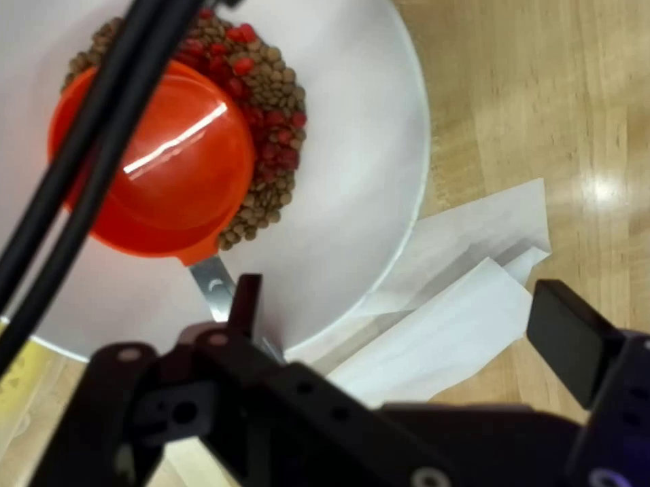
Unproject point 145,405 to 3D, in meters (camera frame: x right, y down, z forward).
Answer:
(-0.037, 0.033, 0.102)

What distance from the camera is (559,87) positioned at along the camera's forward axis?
25.1 cm

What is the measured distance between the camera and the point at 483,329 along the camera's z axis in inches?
11.65

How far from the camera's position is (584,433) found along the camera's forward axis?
8.0 centimetres

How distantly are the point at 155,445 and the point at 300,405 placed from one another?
4.4 centimetres

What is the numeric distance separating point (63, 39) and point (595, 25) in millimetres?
233

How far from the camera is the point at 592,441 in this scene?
0.078 metres

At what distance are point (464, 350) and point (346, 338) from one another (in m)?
0.072

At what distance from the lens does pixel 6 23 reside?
0.504 feet

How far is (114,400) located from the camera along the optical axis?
0.092 meters

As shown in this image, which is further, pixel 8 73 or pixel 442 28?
pixel 442 28

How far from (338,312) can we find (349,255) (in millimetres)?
25

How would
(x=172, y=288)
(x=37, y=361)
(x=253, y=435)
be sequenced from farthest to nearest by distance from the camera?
1. (x=37, y=361)
2. (x=172, y=288)
3. (x=253, y=435)

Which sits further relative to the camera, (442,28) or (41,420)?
(41,420)

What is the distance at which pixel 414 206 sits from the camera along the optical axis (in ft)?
0.608

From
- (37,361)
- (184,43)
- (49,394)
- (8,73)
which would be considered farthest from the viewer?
(49,394)

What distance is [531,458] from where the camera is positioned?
85 millimetres

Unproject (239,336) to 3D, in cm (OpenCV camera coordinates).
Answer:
(-2.0, 2.2, 11.7)

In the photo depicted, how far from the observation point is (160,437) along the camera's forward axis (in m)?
0.111

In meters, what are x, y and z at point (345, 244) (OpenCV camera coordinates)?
(0.009, 0.000, 0.214)

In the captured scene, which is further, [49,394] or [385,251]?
[49,394]

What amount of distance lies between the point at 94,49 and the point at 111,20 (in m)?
0.013

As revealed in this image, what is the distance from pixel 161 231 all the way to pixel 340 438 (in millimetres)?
149
